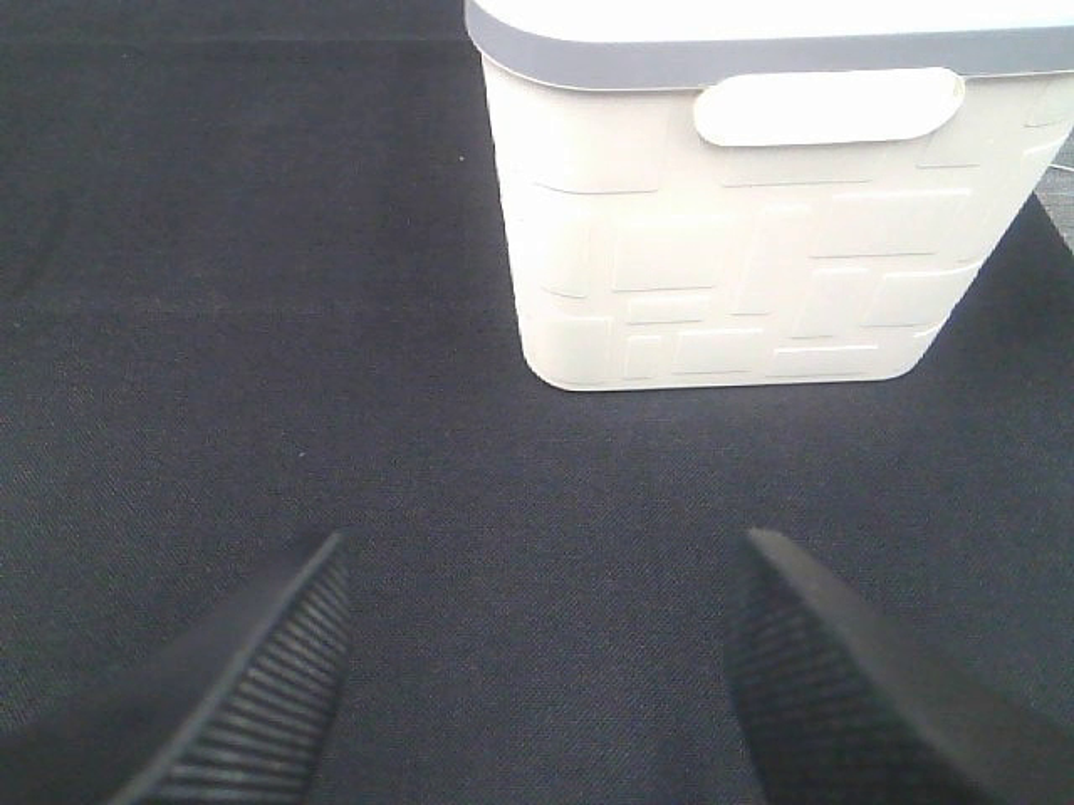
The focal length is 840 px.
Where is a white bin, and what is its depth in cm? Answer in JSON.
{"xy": [754, 218], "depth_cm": 34.0}
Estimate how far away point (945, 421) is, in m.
0.440
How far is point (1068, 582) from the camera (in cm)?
38.3
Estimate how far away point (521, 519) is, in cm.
40.5
